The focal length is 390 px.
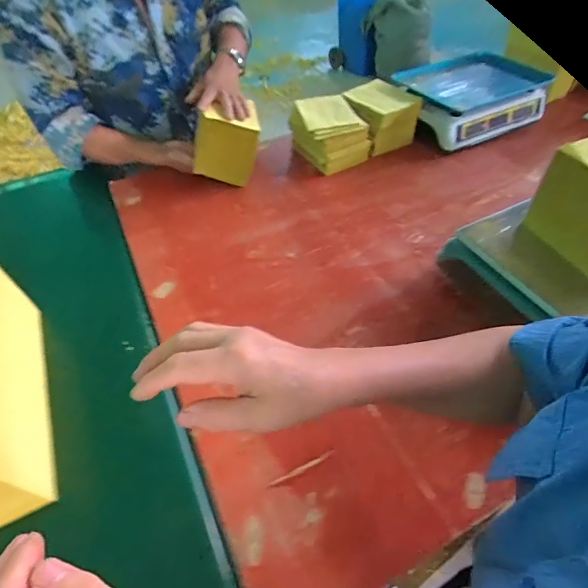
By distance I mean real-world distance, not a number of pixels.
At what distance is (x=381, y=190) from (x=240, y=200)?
31.0cm

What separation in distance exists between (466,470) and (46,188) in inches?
38.30

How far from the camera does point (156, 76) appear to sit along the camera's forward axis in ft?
2.690

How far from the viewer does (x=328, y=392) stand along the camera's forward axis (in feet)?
0.938

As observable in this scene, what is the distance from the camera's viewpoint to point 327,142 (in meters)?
0.850

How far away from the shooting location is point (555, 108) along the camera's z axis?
1.019 metres

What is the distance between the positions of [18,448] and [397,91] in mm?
1060

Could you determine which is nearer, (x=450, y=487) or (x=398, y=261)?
(x=450, y=487)

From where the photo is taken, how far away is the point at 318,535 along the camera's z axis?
1.414ft

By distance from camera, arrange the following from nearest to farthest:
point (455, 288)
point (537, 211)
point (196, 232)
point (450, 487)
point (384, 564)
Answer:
point (384, 564)
point (450, 487)
point (537, 211)
point (455, 288)
point (196, 232)

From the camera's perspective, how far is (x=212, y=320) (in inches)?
24.46

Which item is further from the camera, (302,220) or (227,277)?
(302,220)

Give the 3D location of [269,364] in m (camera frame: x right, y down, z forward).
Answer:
(-0.018, 0.050, 0.276)

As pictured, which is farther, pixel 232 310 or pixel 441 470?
pixel 232 310

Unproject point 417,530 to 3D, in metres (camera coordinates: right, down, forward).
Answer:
(0.138, 0.265, 0.435)

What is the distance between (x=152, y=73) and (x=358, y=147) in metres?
0.470

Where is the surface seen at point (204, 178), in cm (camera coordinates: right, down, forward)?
(-19.8, -25.7, 86.3)

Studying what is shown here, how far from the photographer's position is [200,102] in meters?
0.787

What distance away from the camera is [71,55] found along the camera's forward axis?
722 millimetres

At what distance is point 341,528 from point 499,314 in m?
0.401

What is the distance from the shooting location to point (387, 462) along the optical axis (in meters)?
0.475

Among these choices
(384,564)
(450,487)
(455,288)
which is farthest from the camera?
(455,288)

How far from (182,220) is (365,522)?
0.622m
